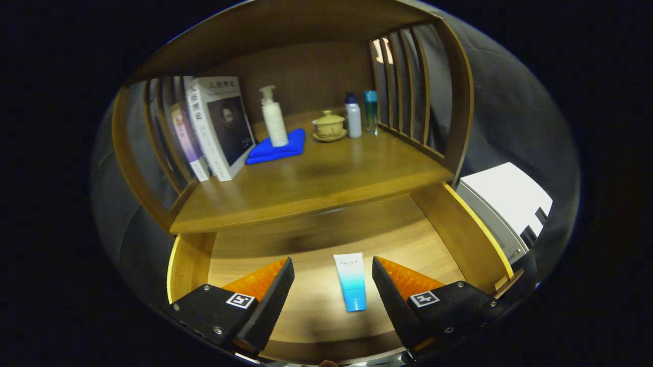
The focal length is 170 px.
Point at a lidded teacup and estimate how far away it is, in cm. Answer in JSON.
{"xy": [328, 125], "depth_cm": 35.4}
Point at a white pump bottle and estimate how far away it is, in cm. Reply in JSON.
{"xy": [272, 117], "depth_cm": 33.5}
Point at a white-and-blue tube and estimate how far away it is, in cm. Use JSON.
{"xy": [351, 282], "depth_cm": 21.5}
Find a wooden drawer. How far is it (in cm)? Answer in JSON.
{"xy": [459, 235], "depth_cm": 20.4}
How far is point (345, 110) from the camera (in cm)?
35.3
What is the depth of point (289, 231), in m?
0.31
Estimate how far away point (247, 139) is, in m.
0.38
